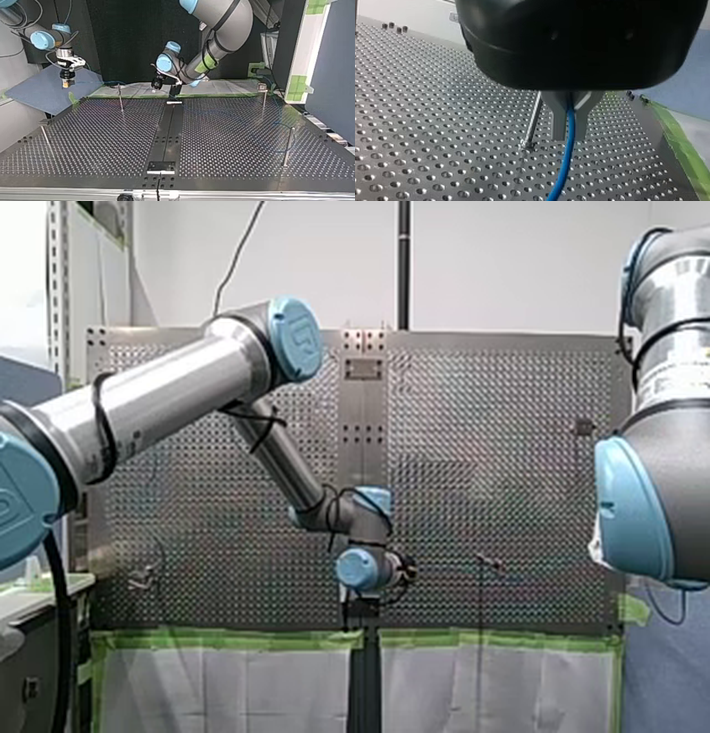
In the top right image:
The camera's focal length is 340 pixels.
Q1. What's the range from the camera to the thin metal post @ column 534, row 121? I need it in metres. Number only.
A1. 0.372

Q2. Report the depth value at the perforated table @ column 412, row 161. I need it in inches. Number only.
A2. 11.7

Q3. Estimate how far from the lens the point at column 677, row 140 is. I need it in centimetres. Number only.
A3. 53.9

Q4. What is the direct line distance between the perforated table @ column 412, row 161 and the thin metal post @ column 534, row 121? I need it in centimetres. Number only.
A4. 13.3

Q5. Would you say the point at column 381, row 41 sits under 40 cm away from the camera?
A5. no

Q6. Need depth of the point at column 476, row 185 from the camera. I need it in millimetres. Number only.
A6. 286

